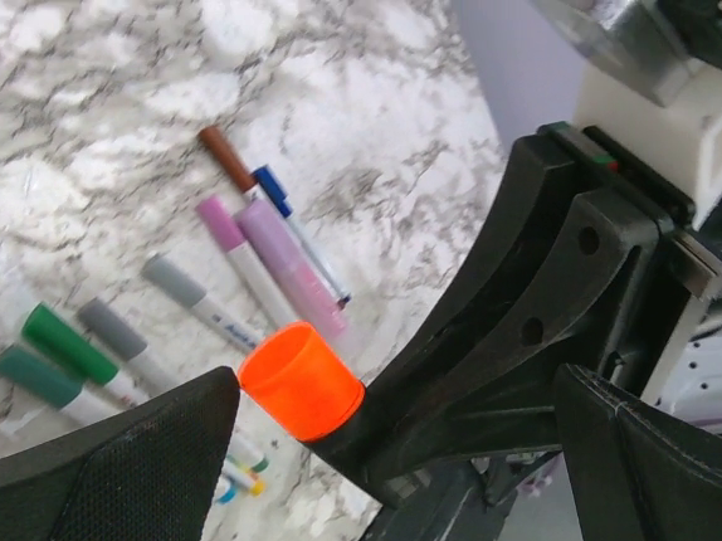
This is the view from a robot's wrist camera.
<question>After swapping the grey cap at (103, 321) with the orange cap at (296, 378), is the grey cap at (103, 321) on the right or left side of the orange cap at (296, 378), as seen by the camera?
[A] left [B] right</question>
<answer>[B] right</answer>
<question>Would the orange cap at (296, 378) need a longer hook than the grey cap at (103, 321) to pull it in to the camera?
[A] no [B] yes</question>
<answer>[A] no</answer>
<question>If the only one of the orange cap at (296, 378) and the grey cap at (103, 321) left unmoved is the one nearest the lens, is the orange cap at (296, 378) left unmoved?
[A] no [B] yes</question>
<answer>[B] yes</answer>
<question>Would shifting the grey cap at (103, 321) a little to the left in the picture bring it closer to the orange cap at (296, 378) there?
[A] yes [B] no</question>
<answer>[B] no</answer>
